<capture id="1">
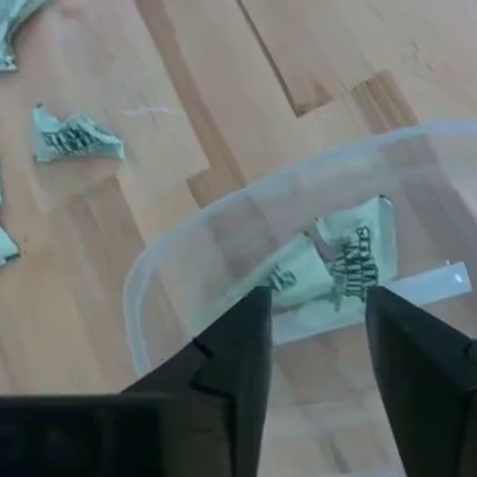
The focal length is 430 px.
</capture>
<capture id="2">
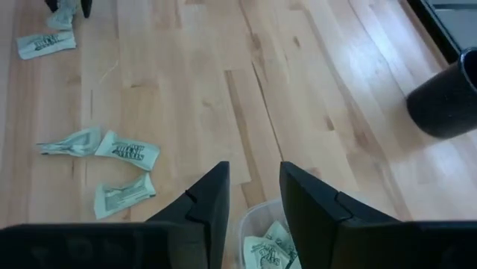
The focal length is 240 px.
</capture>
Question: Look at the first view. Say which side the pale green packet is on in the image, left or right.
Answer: Left.

